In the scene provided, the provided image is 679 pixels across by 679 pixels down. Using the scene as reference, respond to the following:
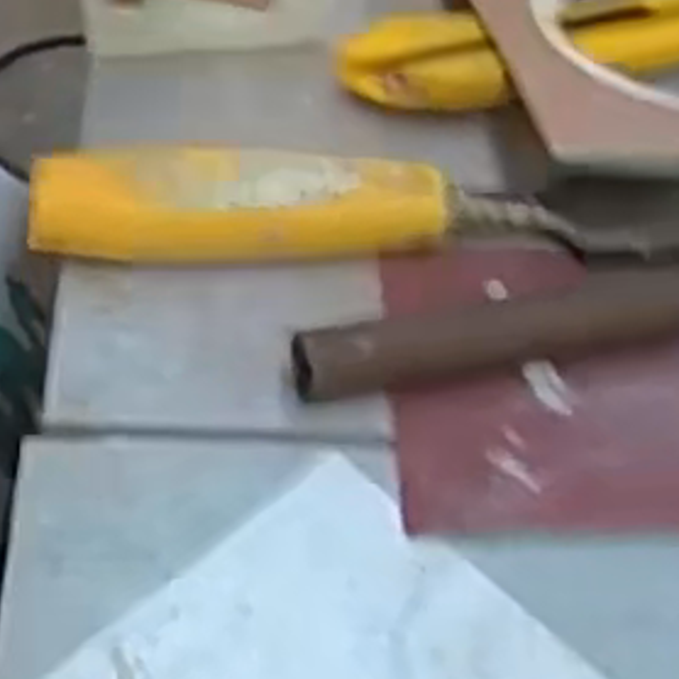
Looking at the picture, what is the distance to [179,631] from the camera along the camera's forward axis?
0.376m

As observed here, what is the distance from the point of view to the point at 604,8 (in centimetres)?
50.6

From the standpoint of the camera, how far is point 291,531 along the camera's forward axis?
0.395 metres

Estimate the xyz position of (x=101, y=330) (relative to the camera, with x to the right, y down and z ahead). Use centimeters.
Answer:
(-6.4, -0.2, 43.1)

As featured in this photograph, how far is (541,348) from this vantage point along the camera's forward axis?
0.426 meters

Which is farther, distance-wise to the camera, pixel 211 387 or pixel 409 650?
pixel 211 387

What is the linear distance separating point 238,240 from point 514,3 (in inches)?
5.26

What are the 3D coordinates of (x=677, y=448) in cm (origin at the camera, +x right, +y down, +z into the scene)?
(8.9, 2.9, 41.8)

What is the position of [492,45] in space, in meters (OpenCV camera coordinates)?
(0.047, -0.090, 0.486)

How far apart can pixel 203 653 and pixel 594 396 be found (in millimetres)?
126

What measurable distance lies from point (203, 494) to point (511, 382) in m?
0.088

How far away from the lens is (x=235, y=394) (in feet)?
1.377

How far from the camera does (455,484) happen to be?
404mm

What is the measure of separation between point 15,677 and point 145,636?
0.030 meters

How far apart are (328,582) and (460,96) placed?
16.4 centimetres

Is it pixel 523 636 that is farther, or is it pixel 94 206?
pixel 94 206

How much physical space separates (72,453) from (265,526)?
0.052 meters

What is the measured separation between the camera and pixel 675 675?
1.237 feet

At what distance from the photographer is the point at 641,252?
1.479 ft

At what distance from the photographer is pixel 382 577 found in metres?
0.389
